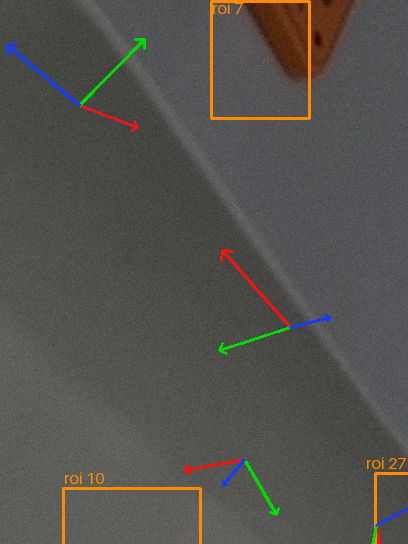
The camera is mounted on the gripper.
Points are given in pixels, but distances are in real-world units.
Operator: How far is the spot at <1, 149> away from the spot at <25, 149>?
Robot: Just about 0.6 cm.
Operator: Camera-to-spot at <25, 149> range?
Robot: It's roughly 16.9 cm from the lens.
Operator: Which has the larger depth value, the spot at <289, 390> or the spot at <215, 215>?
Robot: The spot at <289, 390> lies farther out.
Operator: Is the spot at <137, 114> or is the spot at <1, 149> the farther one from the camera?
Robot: The farther one is the spot at <1, 149>.
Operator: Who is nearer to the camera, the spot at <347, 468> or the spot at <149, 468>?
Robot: The spot at <347, 468> is nearer.
